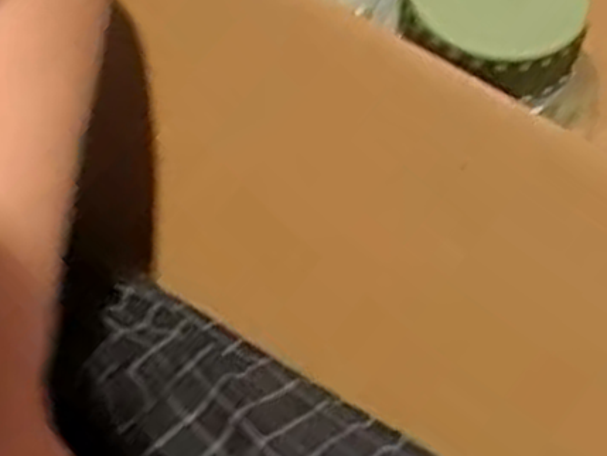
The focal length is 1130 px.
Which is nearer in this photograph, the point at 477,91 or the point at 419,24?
the point at 477,91

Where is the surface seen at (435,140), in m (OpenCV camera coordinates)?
(0.055, -0.037, 0.478)

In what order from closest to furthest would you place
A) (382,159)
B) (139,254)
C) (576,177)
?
(576,177) < (382,159) < (139,254)

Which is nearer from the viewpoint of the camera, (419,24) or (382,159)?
(382,159)

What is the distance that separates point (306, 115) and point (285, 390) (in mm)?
132

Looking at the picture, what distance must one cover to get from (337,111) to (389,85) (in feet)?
0.099

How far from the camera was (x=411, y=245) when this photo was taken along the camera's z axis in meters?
0.508

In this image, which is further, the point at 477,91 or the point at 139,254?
the point at 139,254

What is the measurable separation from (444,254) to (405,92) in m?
0.073

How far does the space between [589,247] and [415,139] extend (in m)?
0.084

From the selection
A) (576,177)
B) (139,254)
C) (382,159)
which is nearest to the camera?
(576,177)

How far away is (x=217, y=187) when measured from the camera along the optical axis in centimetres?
55.3

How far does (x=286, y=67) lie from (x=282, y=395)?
15.4 cm

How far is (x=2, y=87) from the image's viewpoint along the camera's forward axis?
0.345 meters

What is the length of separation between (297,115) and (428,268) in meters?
0.090

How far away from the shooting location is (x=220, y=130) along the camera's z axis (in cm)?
54.5

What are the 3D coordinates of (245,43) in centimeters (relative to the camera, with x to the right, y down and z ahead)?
(-2.7, -8.6, 52.3)

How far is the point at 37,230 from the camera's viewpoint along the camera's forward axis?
1.082 feet

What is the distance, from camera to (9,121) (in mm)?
342

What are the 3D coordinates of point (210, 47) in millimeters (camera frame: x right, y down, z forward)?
(-45, -86, 536)

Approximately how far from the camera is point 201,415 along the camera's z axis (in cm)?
41.9

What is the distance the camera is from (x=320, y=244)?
1.757 ft

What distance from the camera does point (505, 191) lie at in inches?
18.46
